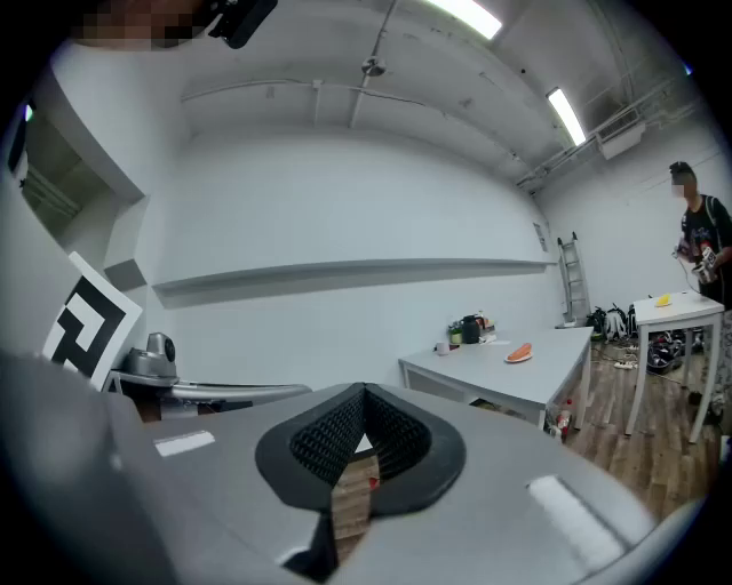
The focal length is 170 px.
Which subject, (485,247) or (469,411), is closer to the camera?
(469,411)

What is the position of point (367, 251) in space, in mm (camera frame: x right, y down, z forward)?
(3, -283, 1169)

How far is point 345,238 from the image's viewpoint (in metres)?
1.146

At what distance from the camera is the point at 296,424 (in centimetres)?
6.1

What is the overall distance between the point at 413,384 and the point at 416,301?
0.642 meters

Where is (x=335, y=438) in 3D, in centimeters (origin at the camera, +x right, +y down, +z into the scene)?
(-1.7, 7.6, 7.4)

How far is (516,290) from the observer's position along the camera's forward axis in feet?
5.902

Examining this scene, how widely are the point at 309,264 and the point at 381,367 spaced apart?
0.860m

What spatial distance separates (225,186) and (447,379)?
1.883m

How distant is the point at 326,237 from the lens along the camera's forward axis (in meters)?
1.110

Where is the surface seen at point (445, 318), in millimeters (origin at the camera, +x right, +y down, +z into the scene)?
(669, 216, 1399)

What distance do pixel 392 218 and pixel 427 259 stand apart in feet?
1.391

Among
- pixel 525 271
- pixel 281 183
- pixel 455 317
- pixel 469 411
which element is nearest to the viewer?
pixel 469 411

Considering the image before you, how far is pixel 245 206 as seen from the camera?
38.57 inches

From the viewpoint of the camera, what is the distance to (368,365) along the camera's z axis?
1156 millimetres

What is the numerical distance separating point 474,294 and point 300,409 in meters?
1.831

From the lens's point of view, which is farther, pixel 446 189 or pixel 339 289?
pixel 446 189

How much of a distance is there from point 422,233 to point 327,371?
1.264m

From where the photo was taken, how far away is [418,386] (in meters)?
1.186

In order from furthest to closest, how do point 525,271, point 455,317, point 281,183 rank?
point 525,271 > point 455,317 > point 281,183

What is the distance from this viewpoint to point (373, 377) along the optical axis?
115.0 cm

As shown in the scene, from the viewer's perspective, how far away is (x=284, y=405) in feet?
0.252
